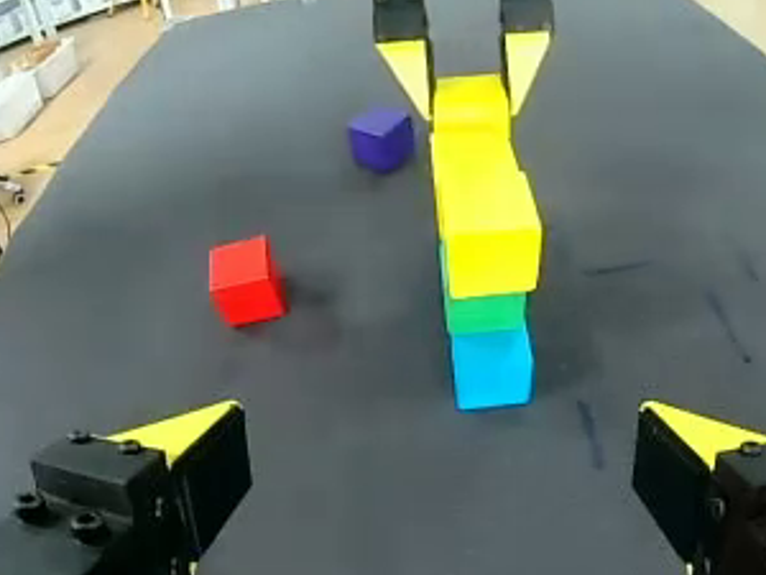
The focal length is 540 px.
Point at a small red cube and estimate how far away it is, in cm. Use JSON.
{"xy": [248, 292], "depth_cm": 24.1}
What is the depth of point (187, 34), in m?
0.59
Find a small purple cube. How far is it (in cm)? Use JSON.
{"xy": [379, 136], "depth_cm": 32.4}
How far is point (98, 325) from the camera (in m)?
0.25
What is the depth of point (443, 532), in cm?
17.6
